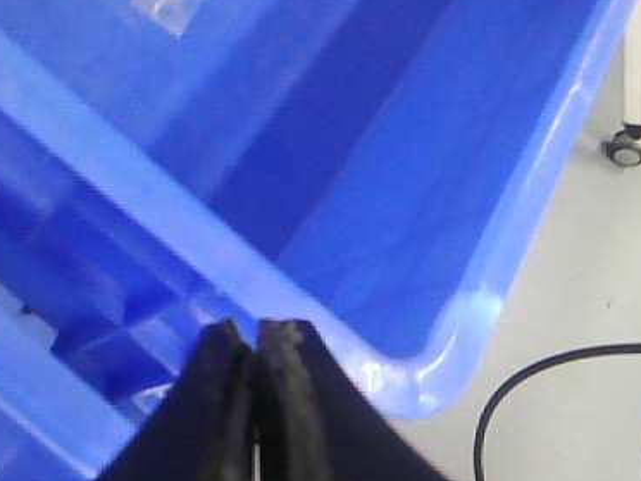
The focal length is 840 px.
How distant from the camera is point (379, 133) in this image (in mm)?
442

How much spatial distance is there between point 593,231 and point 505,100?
1.349m

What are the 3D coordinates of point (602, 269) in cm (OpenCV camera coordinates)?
(50.6, 5.1, 158.6)

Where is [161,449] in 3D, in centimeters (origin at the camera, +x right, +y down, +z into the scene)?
(-1.6, 2.1, 8.6)

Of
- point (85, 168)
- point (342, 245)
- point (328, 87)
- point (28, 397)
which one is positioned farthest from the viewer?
point (328, 87)

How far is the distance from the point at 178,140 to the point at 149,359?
14.8 cm

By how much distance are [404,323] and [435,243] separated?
0.118 feet

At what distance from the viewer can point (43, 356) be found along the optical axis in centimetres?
17.6

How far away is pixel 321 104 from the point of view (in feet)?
1.493

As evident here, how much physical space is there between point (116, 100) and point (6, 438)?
0.234 metres

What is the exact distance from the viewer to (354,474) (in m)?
0.080

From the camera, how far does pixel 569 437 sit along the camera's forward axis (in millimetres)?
1354

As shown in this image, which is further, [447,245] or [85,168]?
[447,245]

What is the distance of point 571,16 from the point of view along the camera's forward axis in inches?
13.29

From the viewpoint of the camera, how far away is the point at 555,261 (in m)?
1.545

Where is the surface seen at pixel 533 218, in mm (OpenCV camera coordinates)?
(65, -7, 267)

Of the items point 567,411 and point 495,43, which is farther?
point 567,411

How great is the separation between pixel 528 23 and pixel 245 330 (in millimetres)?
227

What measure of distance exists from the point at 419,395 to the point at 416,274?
56mm

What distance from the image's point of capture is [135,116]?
0.393 meters

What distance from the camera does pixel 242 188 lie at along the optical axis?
41.4cm

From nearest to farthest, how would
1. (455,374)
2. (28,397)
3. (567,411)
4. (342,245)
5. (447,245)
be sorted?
(28,397)
(455,374)
(447,245)
(342,245)
(567,411)

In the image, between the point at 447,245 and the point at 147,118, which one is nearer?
the point at 447,245
